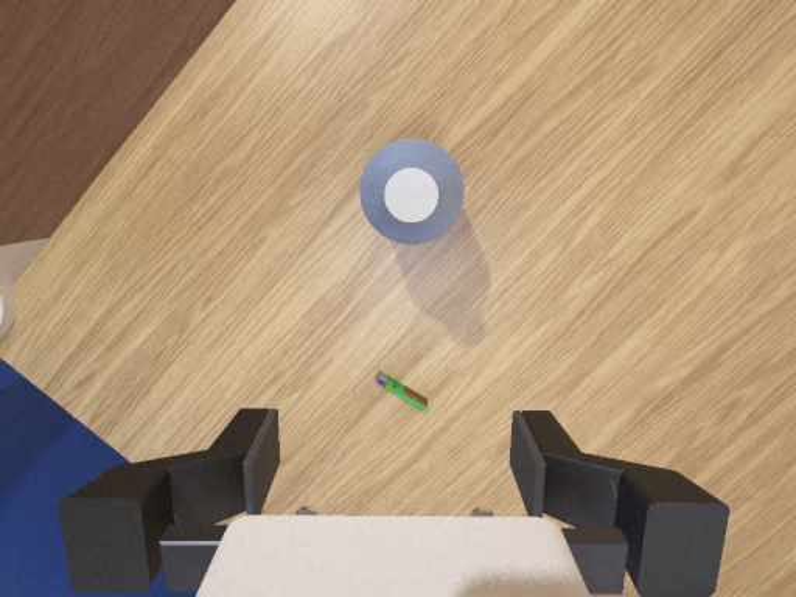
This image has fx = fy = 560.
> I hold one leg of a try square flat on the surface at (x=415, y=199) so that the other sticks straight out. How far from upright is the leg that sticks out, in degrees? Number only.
0
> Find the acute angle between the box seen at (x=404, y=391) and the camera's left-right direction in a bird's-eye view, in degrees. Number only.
32
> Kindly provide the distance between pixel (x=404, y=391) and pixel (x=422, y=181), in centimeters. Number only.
27.3
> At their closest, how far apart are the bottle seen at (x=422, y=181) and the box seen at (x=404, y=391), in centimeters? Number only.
14.2
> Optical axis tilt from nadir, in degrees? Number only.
12
